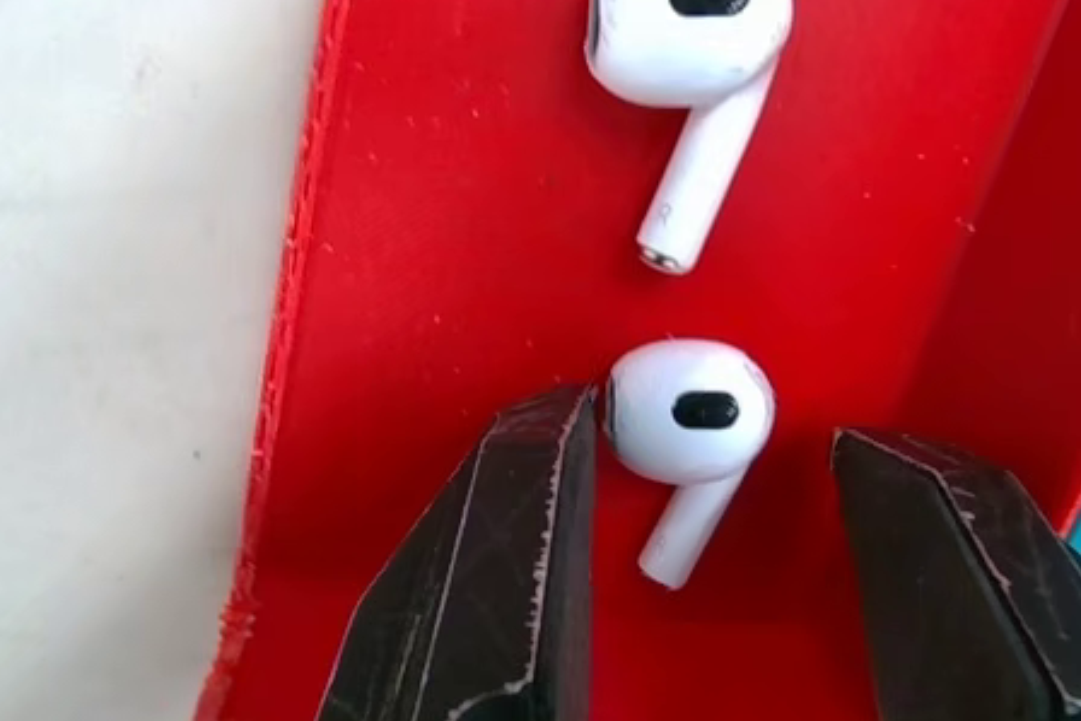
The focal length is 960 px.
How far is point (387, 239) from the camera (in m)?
0.091
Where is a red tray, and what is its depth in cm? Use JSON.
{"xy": [476, 182], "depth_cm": 9.1}
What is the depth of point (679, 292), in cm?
9.9
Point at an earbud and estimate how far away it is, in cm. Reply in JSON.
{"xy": [696, 1], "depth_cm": 7.8}
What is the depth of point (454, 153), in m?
0.090
